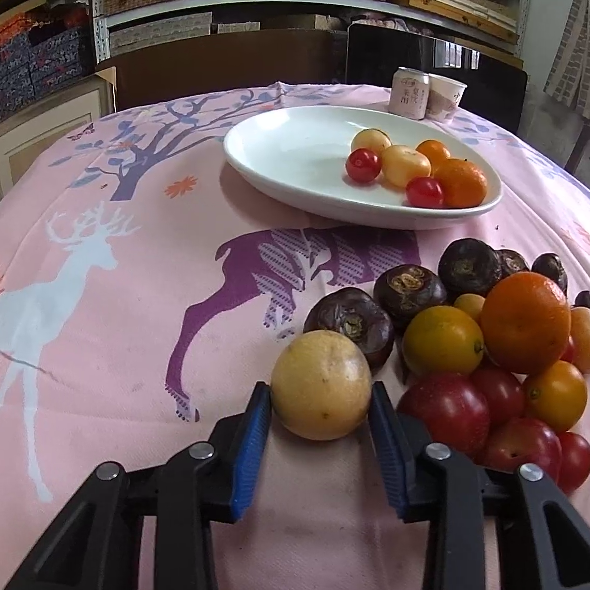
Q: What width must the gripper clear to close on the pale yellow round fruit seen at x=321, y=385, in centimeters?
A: 3.6 cm.
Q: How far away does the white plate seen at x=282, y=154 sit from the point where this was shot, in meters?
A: 0.281 m.
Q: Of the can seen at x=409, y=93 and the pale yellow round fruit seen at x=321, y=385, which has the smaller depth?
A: The pale yellow round fruit.
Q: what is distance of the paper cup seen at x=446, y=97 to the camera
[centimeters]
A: 42.1 cm.
